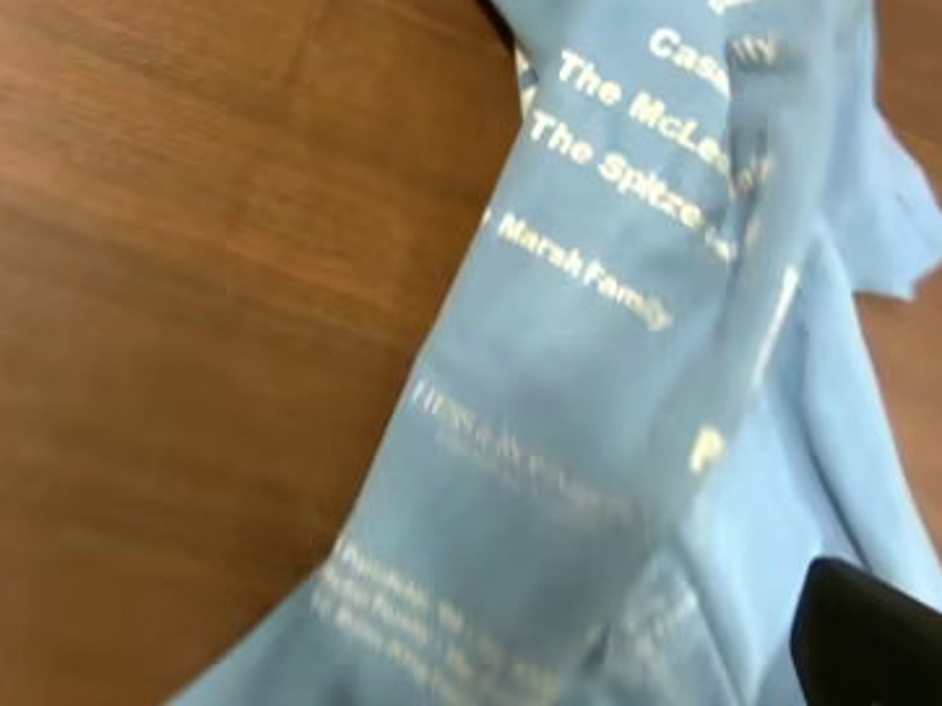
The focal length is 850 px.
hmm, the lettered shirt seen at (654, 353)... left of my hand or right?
right
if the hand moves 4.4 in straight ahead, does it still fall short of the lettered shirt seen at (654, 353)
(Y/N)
Y.
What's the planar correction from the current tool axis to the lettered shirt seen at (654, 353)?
Right 3.1 in / down 2.1 in.
